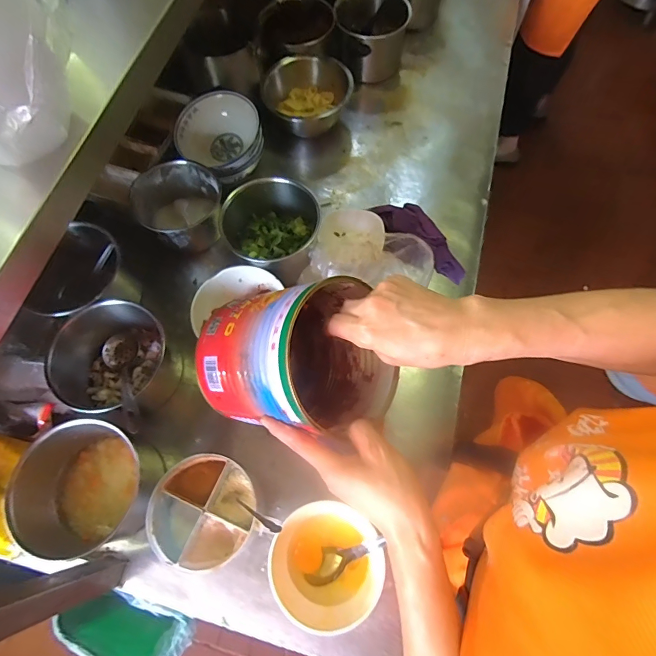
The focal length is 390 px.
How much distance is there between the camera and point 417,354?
0.318 m

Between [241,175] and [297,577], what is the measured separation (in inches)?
25.47

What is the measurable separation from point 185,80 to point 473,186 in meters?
0.569

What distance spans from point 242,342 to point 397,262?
1.117ft

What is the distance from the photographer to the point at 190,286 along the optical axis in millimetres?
694

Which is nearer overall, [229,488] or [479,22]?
[229,488]

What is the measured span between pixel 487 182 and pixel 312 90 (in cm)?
40.9

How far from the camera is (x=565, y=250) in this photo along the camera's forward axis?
5.099 ft

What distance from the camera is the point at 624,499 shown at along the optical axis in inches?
8.51

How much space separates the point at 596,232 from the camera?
154.8 centimetres

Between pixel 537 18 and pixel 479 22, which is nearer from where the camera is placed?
pixel 479 22

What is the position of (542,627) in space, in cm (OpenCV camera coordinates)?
(11.4, 16.0, 20.8)

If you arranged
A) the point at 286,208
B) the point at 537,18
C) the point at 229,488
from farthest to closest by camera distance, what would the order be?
the point at 537,18, the point at 286,208, the point at 229,488

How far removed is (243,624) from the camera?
49.7cm

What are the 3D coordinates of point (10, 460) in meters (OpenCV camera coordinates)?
(-0.410, 0.171, 0.503)

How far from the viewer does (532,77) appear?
1588 mm

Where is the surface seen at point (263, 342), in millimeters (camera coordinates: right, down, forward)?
(-58, 13, 349)

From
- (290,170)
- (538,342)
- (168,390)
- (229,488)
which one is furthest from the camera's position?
(290,170)

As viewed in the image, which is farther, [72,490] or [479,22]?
[479,22]

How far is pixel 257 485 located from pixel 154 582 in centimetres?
18.0

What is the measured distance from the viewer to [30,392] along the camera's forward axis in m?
0.581

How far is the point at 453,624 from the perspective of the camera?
278mm

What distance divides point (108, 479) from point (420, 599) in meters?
0.464
